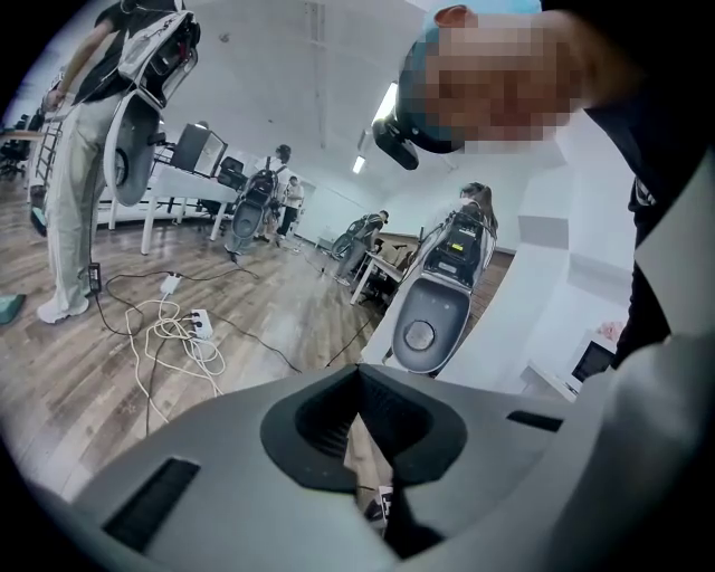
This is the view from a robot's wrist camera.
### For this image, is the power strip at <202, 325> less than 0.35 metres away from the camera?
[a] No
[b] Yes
a

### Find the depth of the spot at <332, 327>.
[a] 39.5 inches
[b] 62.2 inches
b

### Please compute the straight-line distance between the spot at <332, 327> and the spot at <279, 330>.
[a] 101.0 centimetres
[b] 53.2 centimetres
b

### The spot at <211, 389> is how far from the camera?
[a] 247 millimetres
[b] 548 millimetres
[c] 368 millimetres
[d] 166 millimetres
b

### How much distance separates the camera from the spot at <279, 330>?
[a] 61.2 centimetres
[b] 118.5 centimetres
b

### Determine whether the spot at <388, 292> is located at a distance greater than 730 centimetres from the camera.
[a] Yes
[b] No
b

